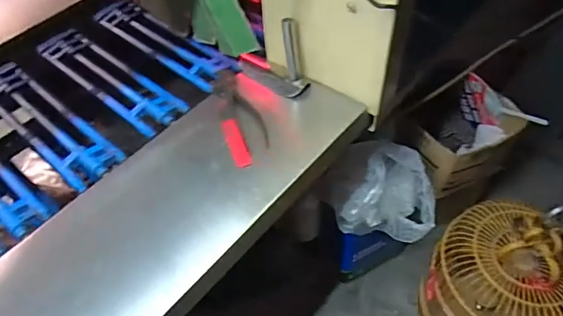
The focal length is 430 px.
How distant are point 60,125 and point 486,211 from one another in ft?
3.074

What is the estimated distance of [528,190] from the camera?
5.535ft

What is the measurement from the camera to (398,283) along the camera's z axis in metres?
1.235

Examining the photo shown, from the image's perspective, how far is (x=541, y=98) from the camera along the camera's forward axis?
1612mm

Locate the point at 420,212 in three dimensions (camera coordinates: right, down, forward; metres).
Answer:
(0.308, 0.122, 0.962)

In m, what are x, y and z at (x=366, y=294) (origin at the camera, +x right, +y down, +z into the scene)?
(0.245, 0.391, 1.242)

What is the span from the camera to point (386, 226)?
976 millimetres

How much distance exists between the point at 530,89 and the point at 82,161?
5.204ft

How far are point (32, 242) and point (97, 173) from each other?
156mm

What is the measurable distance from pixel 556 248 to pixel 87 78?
99.4cm

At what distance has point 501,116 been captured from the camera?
3.798 feet

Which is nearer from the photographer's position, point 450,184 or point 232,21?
point 232,21

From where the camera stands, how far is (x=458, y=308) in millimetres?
1023

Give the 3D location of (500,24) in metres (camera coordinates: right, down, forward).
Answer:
(0.735, -0.448, 1.451)

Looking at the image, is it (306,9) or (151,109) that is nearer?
(306,9)

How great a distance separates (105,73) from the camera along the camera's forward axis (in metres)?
0.891

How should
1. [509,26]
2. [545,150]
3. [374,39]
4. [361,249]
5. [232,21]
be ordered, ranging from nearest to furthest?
[374,39], [232,21], [361,249], [509,26], [545,150]

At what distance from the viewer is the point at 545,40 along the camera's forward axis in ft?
5.071

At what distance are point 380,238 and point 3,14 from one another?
135.1cm

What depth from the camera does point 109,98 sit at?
0.840 metres

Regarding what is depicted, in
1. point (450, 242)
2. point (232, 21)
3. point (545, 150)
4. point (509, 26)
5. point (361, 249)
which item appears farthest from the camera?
point (545, 150)

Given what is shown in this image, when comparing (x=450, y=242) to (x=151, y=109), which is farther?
(x=450, y=242)

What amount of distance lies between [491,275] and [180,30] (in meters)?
0.826
